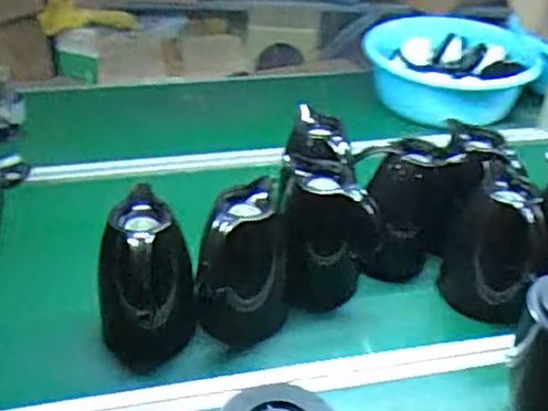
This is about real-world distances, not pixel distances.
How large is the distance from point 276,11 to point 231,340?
1.47m

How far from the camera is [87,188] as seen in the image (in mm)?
1081

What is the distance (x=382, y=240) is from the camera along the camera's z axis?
1.00 m

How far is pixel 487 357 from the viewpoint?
0.93 m

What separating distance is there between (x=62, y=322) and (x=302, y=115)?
1.493 ft

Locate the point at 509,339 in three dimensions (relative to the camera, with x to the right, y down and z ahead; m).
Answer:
(0.319, 0.182, 0.935)

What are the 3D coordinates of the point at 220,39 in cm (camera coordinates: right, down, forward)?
(-13.2, -41.0, 169.4)

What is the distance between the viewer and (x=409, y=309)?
101.1cm

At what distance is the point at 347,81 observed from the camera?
1.54 metres

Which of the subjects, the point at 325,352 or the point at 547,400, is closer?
the point at 547,400

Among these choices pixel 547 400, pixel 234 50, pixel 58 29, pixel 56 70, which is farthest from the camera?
pixel 56 70

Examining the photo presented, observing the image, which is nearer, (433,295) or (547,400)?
(547,400)

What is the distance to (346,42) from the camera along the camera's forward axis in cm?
208.5

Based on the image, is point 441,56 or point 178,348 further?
point 441,56

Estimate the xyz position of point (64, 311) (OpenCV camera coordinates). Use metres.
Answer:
(-0.289, 0.146, 0.947)

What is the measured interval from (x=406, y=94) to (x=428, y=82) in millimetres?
92

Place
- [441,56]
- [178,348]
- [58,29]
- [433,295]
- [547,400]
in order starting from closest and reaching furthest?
[547,400]
[178,348]
[433,295]
[441,56]
[58,29]

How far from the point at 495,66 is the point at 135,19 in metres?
1.03

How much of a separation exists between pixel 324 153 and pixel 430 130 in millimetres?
487

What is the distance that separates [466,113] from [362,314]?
544 millimetres

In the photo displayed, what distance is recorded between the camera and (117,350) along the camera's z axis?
910 millimetres

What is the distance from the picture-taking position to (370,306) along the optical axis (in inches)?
39.68

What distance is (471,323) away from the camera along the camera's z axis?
3.241 ft
